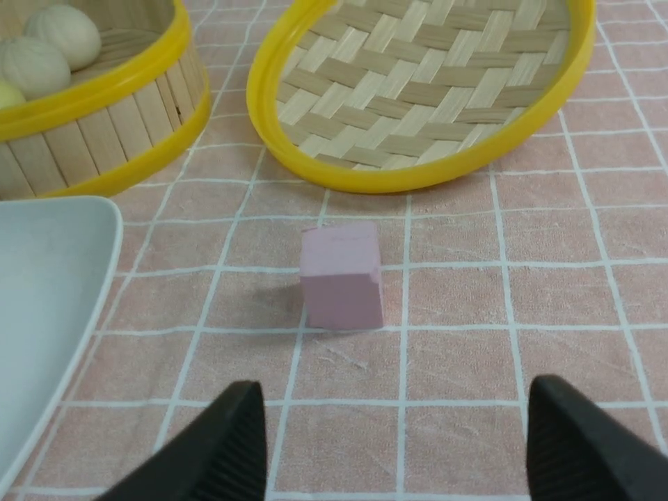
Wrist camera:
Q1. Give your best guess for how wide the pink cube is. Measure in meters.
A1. 0.034 m.

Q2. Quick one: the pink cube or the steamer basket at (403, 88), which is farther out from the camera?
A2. The steamer basket.

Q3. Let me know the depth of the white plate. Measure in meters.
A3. 0.339 m.

